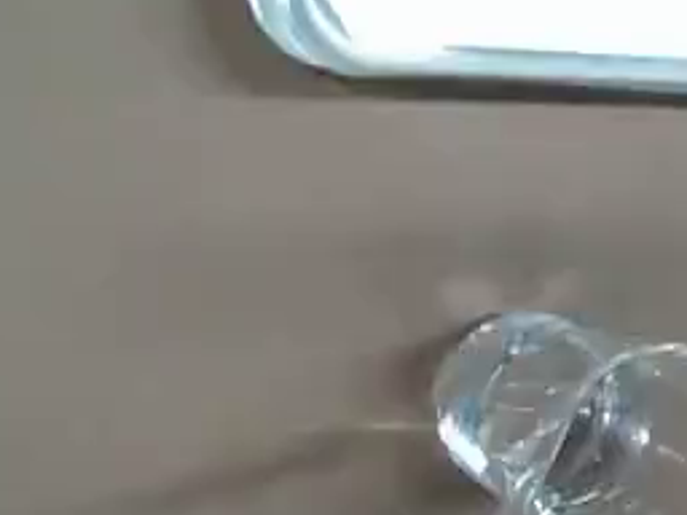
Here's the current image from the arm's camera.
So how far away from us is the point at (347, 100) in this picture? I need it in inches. 10.8 inches
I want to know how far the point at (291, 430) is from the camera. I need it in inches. 11.0 inches
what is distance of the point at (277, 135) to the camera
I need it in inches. 10.6 inches
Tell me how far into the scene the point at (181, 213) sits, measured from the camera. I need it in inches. 10.5 inches
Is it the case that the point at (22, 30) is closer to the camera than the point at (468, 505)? yes
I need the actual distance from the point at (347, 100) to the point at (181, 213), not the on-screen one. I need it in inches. 2.0 inches
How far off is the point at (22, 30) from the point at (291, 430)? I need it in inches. 4.6 inches
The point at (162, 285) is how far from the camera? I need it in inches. 10.5 inches
